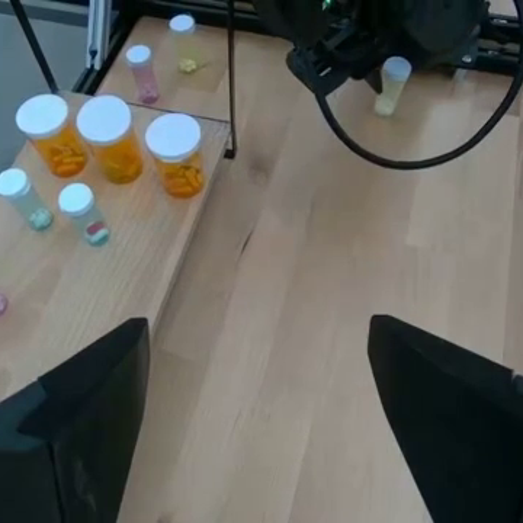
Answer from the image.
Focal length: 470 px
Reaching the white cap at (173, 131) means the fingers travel 5.3 centimetres to the left, 1.7 centimetres up and 29.9 centimetres forward.
